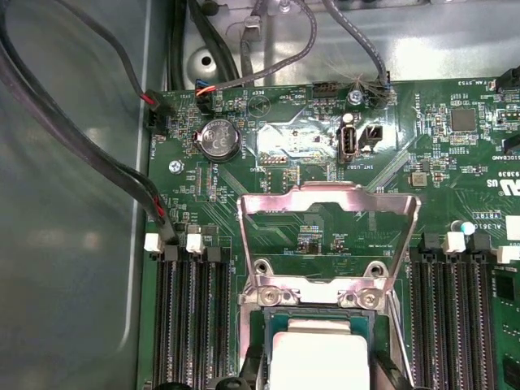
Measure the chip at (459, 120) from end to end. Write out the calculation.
True size ~ 1.2 cm
Endpoints: (451, 120), (475, 120)
Size in pixels = 475 - 451 = 24 px
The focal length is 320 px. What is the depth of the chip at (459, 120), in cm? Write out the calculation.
Distance from the camera = focal length * true size / size in pixels = 320 * 1.2 / 24 = 16.0 cm
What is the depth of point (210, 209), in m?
0.17
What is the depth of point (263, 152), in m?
0.17
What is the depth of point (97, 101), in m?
0.14
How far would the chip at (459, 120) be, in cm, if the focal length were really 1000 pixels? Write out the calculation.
Distance from the camera = focal length * true size / size in pixels = 1000 * 1.2 / 24 = 50.0 cm
